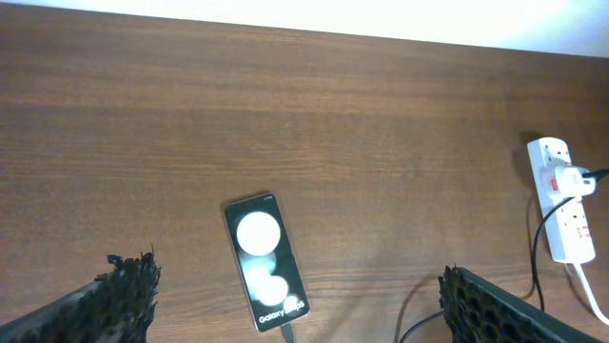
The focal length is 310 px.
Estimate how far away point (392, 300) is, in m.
0.429
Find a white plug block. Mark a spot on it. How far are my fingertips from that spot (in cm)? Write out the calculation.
Where the fingertips would meet: at (301, 281), depth ≈ 9.5 cm
White plug block: at (561, 184), depth ≈ 47.2 cm
Ahead = object depth - fingertip depth = 47.2 - 9.5 = 37.7 cm
Right of the fingertips ≈ 39.8 cm
Down from the fingertips ≈ -1.5 cm
Total distance = √(ahead² + right² + down²) = √(37.7² + 39.8² + (-1.5)²) = 54.8 cm
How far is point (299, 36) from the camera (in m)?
0.502
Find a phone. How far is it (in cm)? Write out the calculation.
Pixel: (259, 236)
Edges: (248, 198), (284, 323)
Apparent size = √((284 - 248)² + (323 - 198)²) = 130 px
True size ≈ 16.6 cm
Depth = focal length × true size / apparent size = 310 × 16.6 / 130 = 39.6 cm
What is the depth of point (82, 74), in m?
0.417
